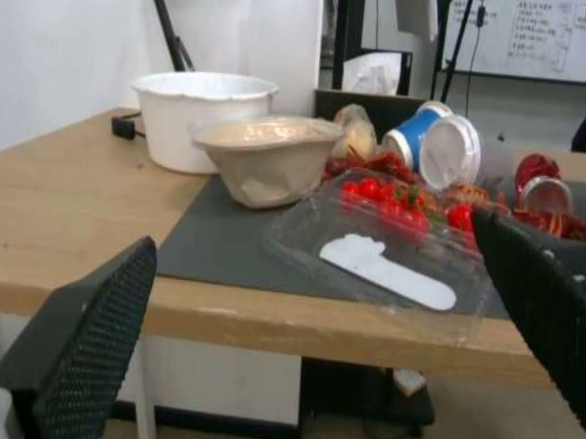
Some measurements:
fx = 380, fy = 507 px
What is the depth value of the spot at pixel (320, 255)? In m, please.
Roughly 0.375 m

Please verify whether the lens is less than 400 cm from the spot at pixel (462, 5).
Yes

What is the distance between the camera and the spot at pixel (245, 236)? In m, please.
Roughly 0.404 m

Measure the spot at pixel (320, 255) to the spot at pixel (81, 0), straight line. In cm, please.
Roughly 82.1 cm

